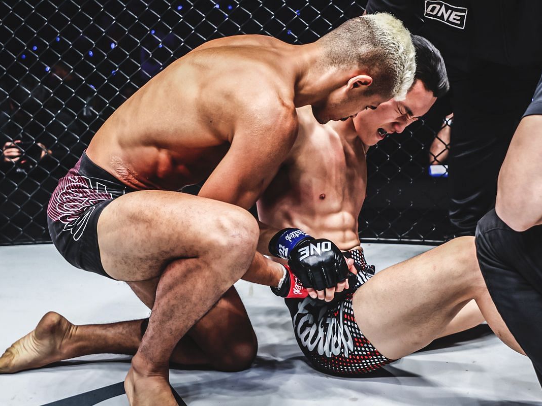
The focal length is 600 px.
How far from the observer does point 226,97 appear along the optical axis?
3.79 feet

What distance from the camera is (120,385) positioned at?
53.1 inches

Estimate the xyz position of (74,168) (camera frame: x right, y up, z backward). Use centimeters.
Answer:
(-47, 8, -143)

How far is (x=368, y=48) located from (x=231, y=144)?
37cm

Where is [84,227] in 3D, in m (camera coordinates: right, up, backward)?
(-0.39, -0.05, -1.25)

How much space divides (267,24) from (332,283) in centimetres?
199

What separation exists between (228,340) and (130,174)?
1.48 feet

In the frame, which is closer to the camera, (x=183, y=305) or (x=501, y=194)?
(x=501, y=194)

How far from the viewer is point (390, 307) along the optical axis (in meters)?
1.16

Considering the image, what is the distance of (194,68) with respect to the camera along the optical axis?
4.13ft

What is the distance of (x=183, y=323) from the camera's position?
1.17m

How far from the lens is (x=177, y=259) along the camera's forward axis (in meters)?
1.18

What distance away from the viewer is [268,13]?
2936mm

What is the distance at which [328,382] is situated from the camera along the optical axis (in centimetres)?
136

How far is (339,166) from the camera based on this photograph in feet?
5.31

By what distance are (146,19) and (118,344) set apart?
2017mm

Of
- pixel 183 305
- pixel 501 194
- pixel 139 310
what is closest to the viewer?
pixel 501 194

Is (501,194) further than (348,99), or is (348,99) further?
(348,99)

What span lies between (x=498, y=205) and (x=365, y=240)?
1.75 m

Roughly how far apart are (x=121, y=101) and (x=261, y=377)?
6.69 ft

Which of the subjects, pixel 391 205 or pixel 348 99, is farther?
pixel 391 205

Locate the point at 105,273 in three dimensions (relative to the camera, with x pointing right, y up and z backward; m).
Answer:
(-0.36, -0.15, -1.28)

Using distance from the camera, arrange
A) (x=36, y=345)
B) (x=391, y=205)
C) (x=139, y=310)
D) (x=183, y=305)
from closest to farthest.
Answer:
1. (x=183, y=305)
2. (x=36, y=345)
3. (x=139, y=310)
4. (x=391, y=205)
